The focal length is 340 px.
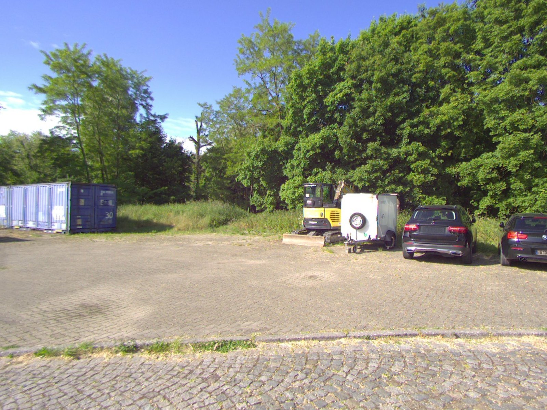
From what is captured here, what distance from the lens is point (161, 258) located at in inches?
373

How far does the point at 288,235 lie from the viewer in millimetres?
14077

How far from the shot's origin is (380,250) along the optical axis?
11.1 meters

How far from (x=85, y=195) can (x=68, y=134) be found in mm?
20724

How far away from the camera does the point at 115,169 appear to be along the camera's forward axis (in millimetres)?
33932

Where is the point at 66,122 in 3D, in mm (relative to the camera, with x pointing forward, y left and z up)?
(33023, 19717, 7540)

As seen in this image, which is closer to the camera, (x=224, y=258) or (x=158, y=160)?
(x=224, y=258)

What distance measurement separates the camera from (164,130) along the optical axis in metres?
41.3

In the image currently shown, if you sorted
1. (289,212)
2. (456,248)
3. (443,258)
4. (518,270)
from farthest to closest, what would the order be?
(289,212), (443,258), (456,248), (518,270)

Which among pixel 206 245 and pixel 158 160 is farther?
pixel 158 160

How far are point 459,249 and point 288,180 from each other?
1773 cm

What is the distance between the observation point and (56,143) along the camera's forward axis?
102ft

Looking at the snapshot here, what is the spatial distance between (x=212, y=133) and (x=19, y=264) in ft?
90.9

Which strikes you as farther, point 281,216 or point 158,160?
point 158,160

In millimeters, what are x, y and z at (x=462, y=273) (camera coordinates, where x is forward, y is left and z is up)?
(7603, -4375, -1529)

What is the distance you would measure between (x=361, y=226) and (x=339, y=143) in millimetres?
15248

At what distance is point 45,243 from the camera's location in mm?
12279

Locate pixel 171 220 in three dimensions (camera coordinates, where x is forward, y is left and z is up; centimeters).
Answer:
(2110, 628, -95)

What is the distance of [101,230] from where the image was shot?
1781 centimetres

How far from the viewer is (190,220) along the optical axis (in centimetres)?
2030

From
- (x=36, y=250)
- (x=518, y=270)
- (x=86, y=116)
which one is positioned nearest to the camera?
(x=518, y=270)

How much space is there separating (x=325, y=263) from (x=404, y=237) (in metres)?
2.58

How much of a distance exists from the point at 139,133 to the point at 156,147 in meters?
3.35
